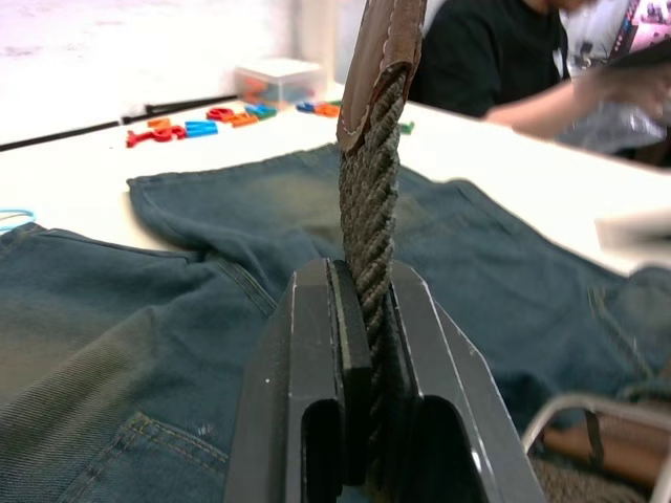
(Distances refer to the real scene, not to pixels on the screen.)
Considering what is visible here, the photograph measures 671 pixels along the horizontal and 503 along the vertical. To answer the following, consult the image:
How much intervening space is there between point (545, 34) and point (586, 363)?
894mm

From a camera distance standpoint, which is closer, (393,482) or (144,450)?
(393,482)

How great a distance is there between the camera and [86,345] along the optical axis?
9.68 inches

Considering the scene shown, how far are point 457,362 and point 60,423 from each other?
217 millimetres

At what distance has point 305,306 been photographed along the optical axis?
6.8 cm

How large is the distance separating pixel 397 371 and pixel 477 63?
883mm

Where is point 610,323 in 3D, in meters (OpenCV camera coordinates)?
(0.189, 0.047, 0.277)

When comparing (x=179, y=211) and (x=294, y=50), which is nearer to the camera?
(x=179, y=211)

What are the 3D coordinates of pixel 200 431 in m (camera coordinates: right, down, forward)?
(-0.066, 0.088, 0.204)

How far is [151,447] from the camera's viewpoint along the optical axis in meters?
0.196

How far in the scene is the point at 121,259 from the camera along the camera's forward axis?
1.024ft

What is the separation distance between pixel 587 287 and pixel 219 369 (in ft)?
0.894

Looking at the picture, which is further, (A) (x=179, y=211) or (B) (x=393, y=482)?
(A) (x=179, y=211)

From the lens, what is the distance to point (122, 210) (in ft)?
1.301

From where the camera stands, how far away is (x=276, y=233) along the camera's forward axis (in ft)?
1.141

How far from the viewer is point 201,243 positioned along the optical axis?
1.062 feet

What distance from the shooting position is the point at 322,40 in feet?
2.470

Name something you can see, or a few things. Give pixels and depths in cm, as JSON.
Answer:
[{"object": "braided belt", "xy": [369, 211], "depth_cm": 7.3}]
